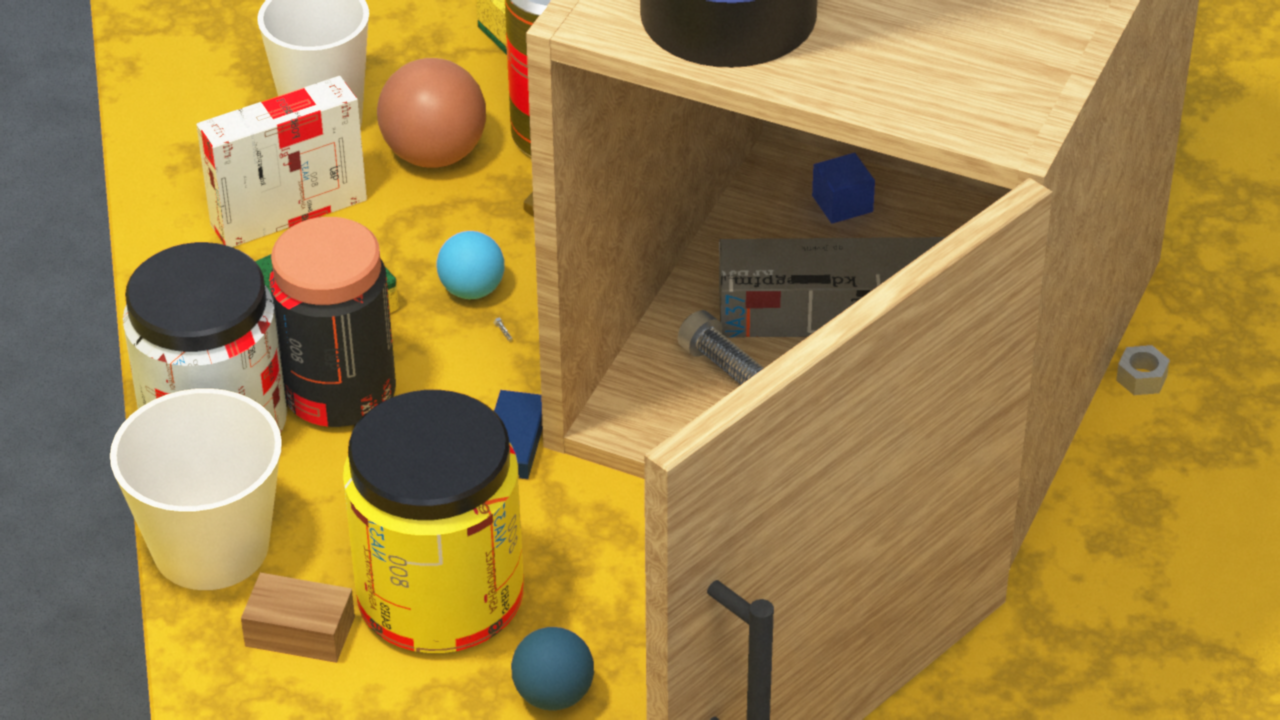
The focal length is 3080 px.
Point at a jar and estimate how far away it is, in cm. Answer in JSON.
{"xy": [332, 320], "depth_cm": 167.0}
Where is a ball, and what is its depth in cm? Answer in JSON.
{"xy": [552, 668], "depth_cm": 155.9}
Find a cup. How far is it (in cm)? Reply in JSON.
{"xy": [316, 43], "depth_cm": 191.4}
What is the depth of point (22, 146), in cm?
333.6
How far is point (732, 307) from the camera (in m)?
1.749
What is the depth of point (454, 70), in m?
1.863
